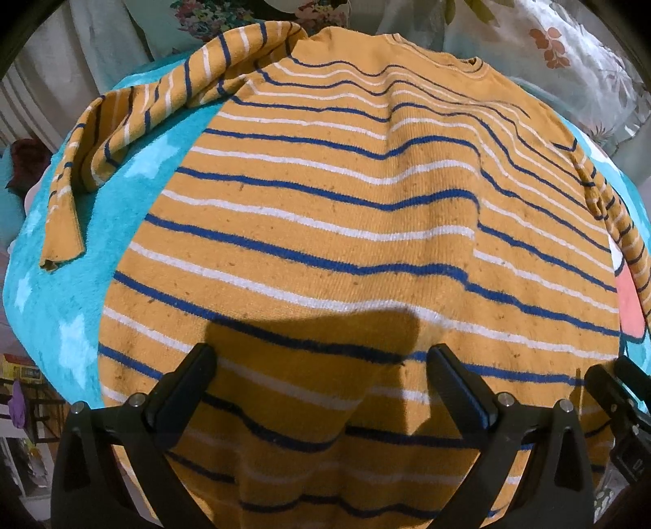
depth reading for point column 504, row 211 (metres): 0.128
estimated depth of point column 193, row 393 (metres): 0.080
depth at point column 328, row 247 (metres): 0.122
